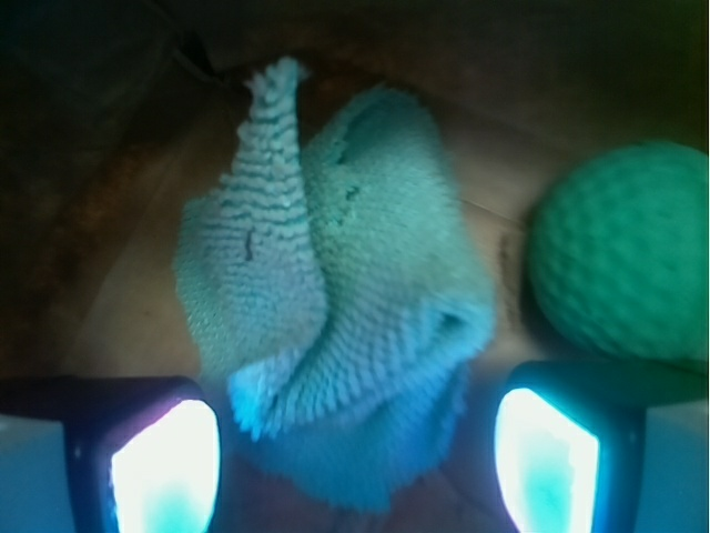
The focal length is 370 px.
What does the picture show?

A crumpled blue-green cloth lies between two brightly lit gripper fingers, with a green textured ball to the right.

For this image, determine the depth of the green textured ball at 621,250.

0.056 m

Under 0.046 m from the camera, pixel 482,389? (yes/no)

no

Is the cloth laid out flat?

No, it is crumpled and folded.

camera to the blue cloth at 338,289 distance pls

0.060 m

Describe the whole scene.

A crumpled, fuzzy blue-green cloth lies on a brownish surface in dim light, with a dimpled green ball on the right. Two gripper fingers with glowing, overexposed inner faces reach in from the bottom corners.

